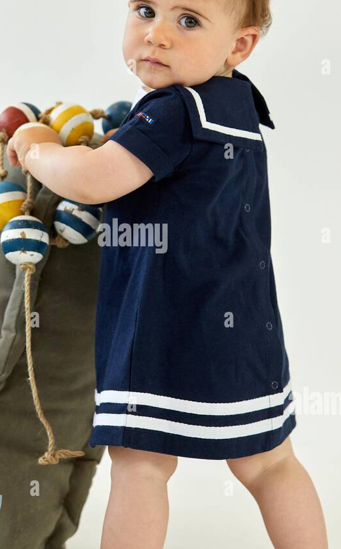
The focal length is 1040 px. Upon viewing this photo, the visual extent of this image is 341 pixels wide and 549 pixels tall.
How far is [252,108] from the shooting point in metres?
1.49

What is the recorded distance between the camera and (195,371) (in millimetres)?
1401

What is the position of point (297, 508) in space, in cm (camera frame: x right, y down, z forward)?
(18, 34, 151)

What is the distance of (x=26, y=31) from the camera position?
8.55ft

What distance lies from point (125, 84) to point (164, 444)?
131 cm

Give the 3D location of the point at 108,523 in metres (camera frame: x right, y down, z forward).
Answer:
(-0.08, 0.34, 1.41)

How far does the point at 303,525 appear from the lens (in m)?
1.50

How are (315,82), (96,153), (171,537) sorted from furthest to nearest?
(315,82)
(171,537)
(96,153)

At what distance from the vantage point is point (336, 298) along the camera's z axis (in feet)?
7.93

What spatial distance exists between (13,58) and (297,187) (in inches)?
31.7

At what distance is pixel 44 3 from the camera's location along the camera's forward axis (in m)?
2.58

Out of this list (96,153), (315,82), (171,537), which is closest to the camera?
(96,153)

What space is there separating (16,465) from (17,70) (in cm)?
135

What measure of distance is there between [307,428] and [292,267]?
1.23 ft

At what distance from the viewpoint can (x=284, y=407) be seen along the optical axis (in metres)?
1.50

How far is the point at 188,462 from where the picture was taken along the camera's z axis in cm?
231

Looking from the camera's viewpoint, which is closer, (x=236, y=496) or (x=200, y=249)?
(x=200, y=249)

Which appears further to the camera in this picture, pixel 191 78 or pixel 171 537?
pixel 171 537

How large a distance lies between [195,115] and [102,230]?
9.3 inches

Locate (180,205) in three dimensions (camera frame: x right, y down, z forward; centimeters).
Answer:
(1, -9, 141)

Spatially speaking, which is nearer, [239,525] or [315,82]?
[239,525]

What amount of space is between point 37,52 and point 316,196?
0.80 meters

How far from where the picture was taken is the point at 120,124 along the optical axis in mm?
1584
